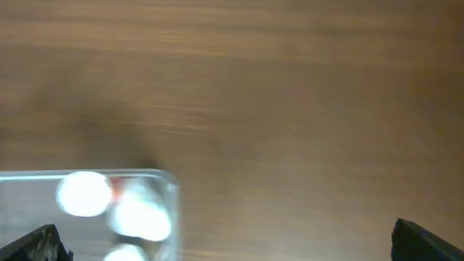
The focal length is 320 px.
> What's the sideways correction so the jaws line up with the white cap at (x=85, y=189)? Tell me briefly.
10 cm to the left, approximately.
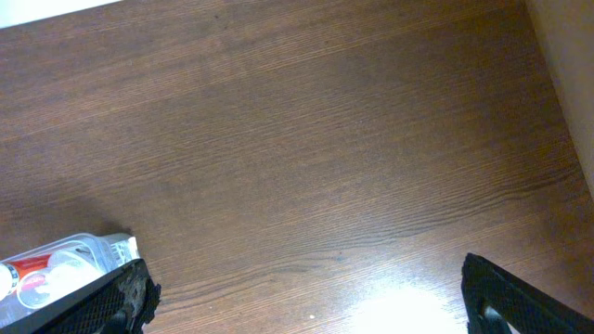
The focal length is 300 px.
> What's the sideways correction so the jaws line up with the container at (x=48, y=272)? Tell me briefly.
23 cm to the left, approximately.
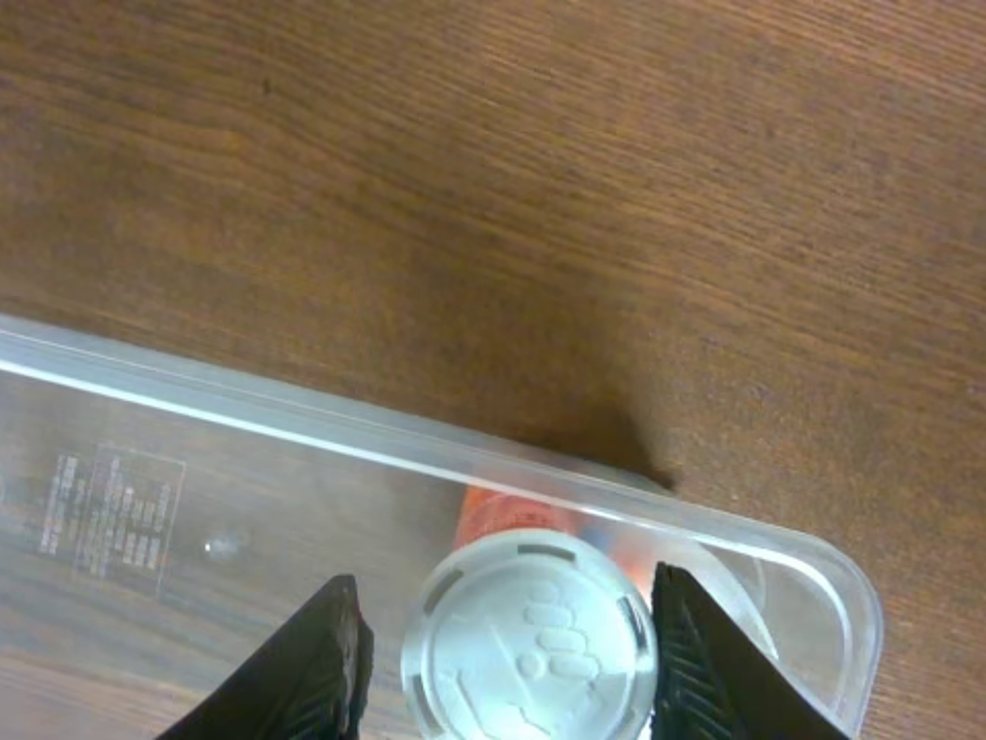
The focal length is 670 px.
> What's the sideways correction so the jaws line up with the container at (x=103, y=496)? Tell me briefly.
13 cm to the left, approximately.
